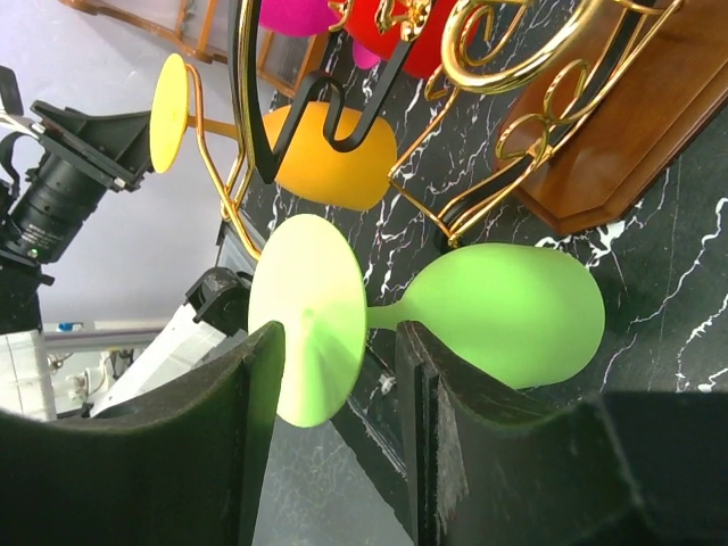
The range from the camera to point <200, 158> is 79.6 cm.
The scene depth at point <414, 94> is 49.8 cm.
Measured from the camera, the farther of the bowl at <507, 315> and point <324, 214> is point <324, 214>.
